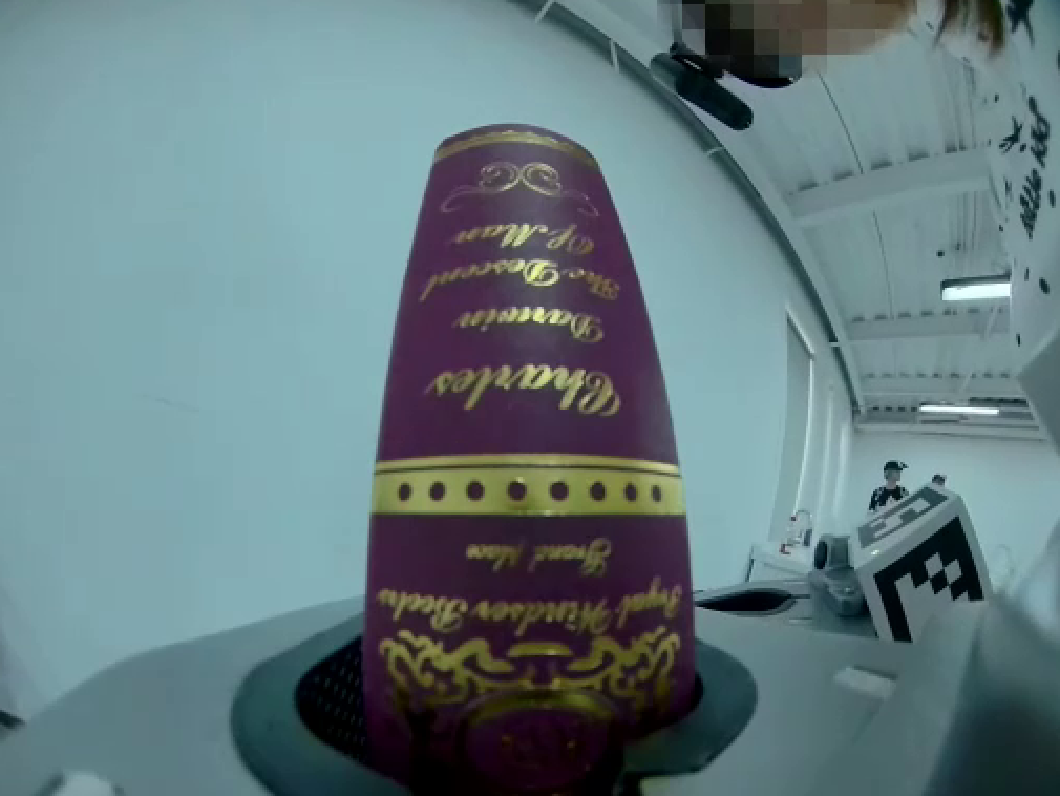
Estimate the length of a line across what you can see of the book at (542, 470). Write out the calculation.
Real size: about 7.3 cm
Edge pixels: (374, 470), (679, 470)
Apparent size = 679 - 374 = 305 px
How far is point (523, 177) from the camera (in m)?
0.078
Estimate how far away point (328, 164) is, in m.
0.434
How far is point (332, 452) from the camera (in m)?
0.487
